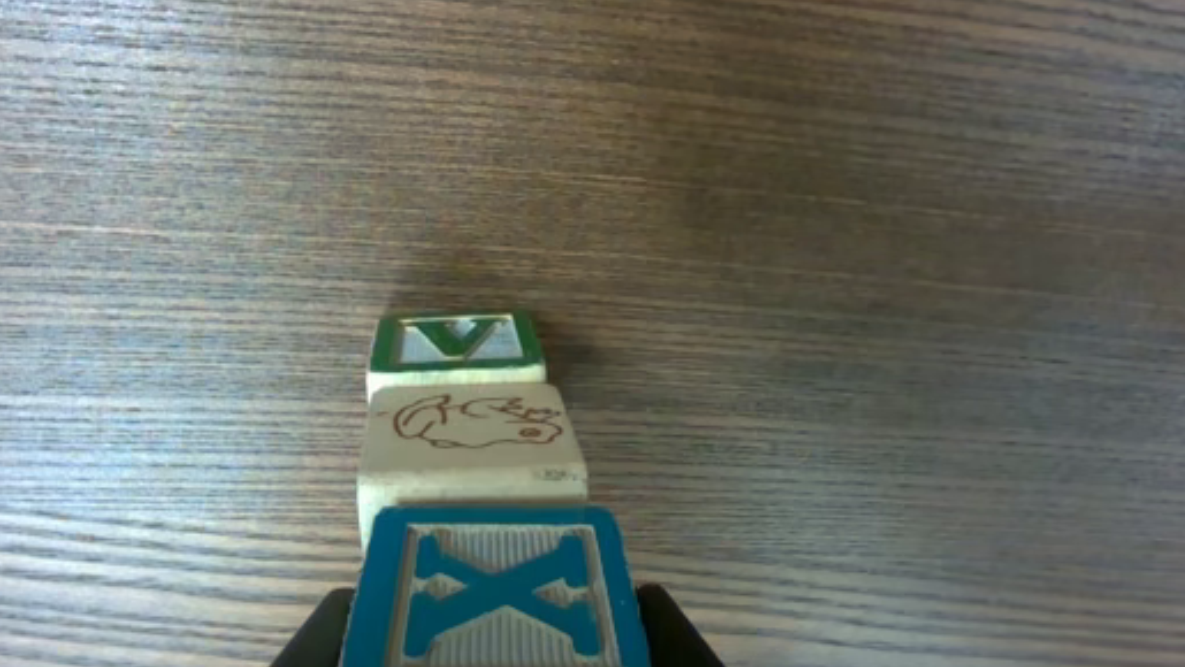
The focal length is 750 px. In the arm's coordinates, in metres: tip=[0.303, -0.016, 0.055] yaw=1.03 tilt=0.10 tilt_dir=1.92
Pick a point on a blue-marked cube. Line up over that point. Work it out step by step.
Blue-marked cube: pixel (495, 642)
Going straight down, the gripper lands at: (478, 403)
Offset right in the picture ≈ -0.001 m
Offset up in the picture ≈ 0.013 m (as if seen from straight overhead; perspective puts the point's pixel below the landing spot)
Picture right, in the arm's axes = (cos(yaw), sin(yaw)) = (cos(1.03), sin(1.03)) = (0.515, 0.857)
Picture up, in the arm's axes = (-sin(yaw), cos(yaw)) = (-0.857, 0.515)
Move = offset right * picture right + offset up * picture up = -0.001 * (0.515, 0.857) + 0.013 * (-0.857, 0.515) = (-0.012, 0.006) m
Target = tip + move = (0.303, -0.016) + (-0.012, 0.006) = (0.291, -0.010) m
Length of the move = sqrt((-0.012)^2 + 0.006^2) = 0.013 m
Already lined up (within 0.02 m)? 0.013 < 0.02, so yes
